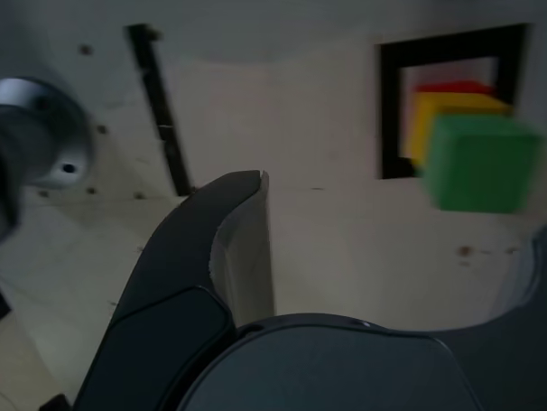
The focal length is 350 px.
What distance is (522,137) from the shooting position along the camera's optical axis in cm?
14.4

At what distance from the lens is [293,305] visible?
38.4 centimetres

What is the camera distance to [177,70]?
287 millimetres

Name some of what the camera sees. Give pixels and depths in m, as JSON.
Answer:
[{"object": "green cube", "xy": [480, 163], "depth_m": 0.151}]

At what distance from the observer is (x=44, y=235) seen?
0.39 m

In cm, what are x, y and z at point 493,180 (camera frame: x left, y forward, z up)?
(-9.5, 15.3, 1.1)

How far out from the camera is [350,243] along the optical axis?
1.110ft

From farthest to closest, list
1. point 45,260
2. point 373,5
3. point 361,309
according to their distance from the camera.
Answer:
point 45,260 > point 361,309 > point 373,5

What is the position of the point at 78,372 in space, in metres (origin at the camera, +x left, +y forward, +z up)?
(0.288, 0.507, -0.247)

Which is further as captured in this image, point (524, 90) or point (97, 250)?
point (97, 250)

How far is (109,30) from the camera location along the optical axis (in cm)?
28.0

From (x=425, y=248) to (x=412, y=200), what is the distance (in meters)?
0.05

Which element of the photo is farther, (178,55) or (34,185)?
(34,185)

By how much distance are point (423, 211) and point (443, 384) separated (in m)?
0.28

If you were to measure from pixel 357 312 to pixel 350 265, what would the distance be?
62 millimetres

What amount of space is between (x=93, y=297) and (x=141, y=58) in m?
0.30

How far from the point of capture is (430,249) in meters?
0.33

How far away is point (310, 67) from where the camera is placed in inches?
10.71
